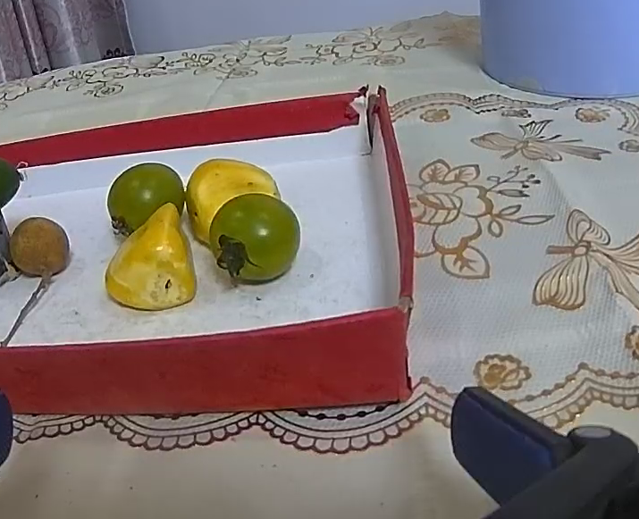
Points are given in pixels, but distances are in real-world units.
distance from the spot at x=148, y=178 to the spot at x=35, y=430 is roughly 13 cm
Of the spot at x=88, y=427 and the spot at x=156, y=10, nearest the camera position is the spot at x=88, y=427.
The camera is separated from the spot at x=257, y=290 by 26 cm.
